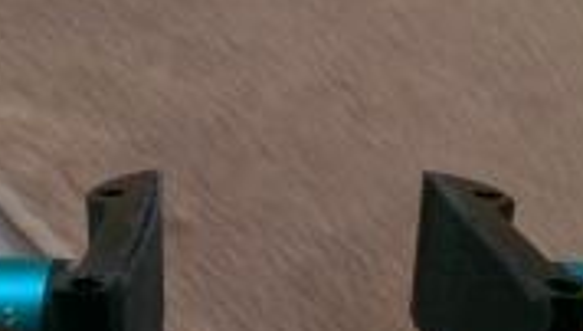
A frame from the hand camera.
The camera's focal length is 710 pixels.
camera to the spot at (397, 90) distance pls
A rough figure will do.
0.19m.
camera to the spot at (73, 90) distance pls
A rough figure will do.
0.18m.
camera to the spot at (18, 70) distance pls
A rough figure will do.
0.18m.
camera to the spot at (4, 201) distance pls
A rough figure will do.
0.15m.
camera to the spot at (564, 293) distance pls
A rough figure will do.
0.08m.
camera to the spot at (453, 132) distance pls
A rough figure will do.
0.19m.
